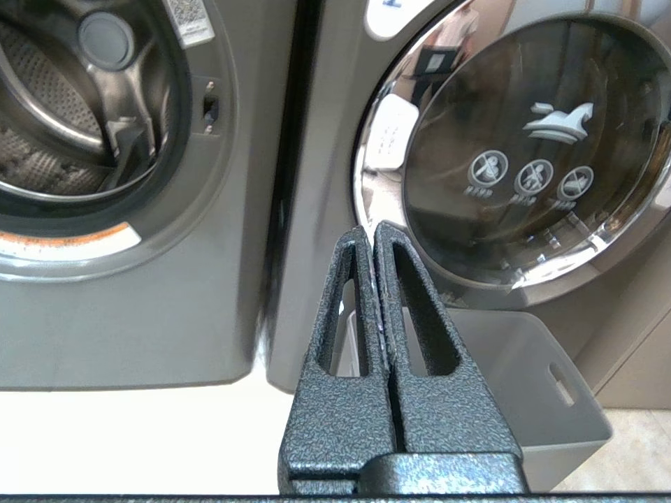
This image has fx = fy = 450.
Checking: how far is the spot at (x=64, y=179) from my camera right now?
A: 48.3 cm B: 100.4 cm
=> B
Can you tell how far the spot at (x=461, y=194) is from the camera?
A: 124.7 cm B: 70.2 cm
=> B
Do you think the spot at (x=385, y=59) or the spot at (x=11, y=298) is closer to the camera?
A: the spot at (x=11, y=298) B: the spot at (x=385, y=59)
=> B
Judging by depth only, is the spot at (x=547, y=61) nearer to the viewer than the spot at (x=312, y=218)?
A: No B: Yes
=> B
How much distance lies between the spot at (x=547, y=61) and the spot at (x=385, y=59), point to point?
A: 22.0 cm B: 31.5 cm
=> A
i need the depth for the spot at (x=3, y=290)
A: 227.3 cm B: 72.1 cm C: 128.0 cm
=> B
Report the point-to-point distance between the spot at (x=461, y=194) and the spot at (x=11, y=298).
A: 73.4 cm B: 131.9 cm
=> A
